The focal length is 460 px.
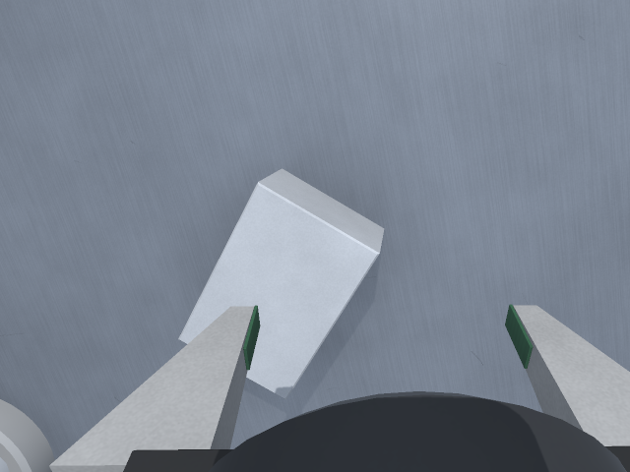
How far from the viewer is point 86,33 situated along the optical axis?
0.228 m

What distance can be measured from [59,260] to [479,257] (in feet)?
0.745

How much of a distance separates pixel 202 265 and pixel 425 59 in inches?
6.02

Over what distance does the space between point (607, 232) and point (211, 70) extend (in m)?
0.201

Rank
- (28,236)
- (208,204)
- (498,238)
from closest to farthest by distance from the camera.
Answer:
(498,238)
(208,204)
(28,236)

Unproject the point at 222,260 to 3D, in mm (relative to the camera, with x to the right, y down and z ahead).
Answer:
(-40, 11, 204)

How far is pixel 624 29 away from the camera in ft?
0.595

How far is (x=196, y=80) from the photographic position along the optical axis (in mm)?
223

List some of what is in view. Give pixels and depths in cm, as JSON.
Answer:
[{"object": "box", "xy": [288, 274], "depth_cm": 20.0}]

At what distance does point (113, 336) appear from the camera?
0.276 m

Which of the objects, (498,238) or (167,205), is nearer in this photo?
(498,238)

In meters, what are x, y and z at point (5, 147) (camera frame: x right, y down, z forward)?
(-0.160, -0.046, 0.254)

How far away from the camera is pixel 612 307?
215mm

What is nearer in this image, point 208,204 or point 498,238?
point 498,238

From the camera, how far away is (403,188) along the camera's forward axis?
8.61 inches

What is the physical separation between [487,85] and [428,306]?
0.111 meters

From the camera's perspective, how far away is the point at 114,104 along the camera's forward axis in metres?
0.235

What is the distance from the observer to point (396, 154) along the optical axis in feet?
0.705
